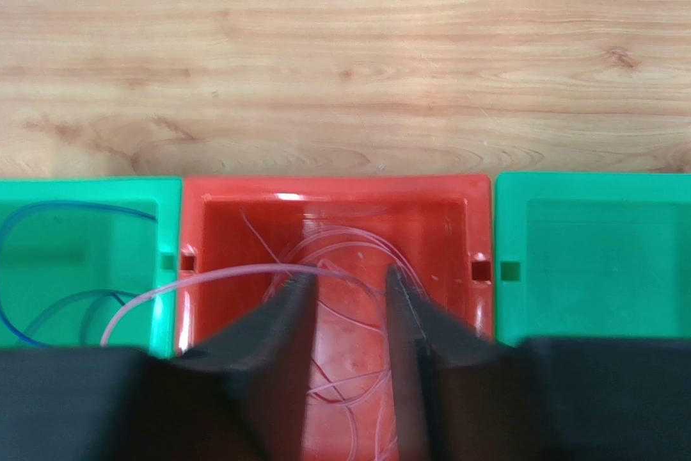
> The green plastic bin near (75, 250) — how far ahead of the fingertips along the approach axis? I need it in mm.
62mm from the fingertips.
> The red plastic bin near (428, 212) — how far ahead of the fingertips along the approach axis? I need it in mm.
28mm from the fingertips.
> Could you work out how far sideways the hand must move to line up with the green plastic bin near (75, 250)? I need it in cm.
It comes to 16.3cm to the left.
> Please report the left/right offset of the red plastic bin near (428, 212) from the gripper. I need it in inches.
Something like 1.2in to the right.
